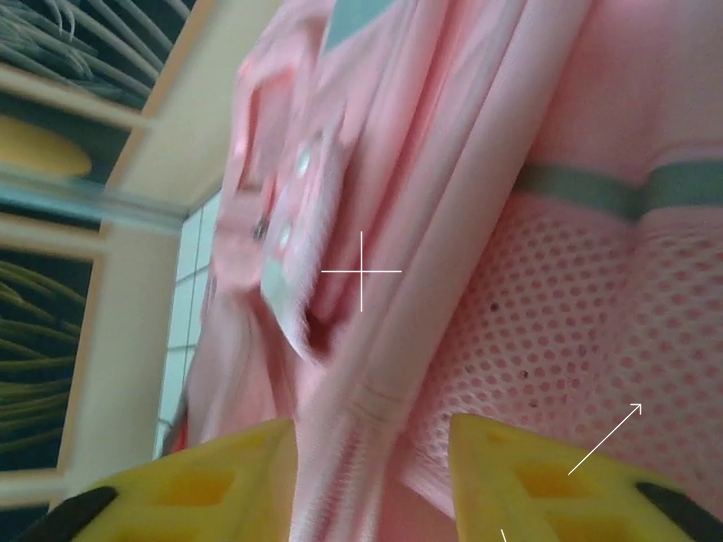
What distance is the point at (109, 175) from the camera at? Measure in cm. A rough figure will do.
~64 centimetres

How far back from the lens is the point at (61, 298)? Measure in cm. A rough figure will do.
~66 centimetres

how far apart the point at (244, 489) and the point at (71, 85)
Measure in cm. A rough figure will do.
~52 centimetres

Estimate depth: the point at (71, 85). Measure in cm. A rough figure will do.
~44 centimetres

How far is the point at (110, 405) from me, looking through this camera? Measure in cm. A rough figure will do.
~67 centimetres

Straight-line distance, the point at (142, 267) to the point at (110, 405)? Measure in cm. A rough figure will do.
~22 centimetres

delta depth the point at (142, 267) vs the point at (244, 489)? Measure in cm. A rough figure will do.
~66 centimetres

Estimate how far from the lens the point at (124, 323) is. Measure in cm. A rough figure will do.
~70 centimetres

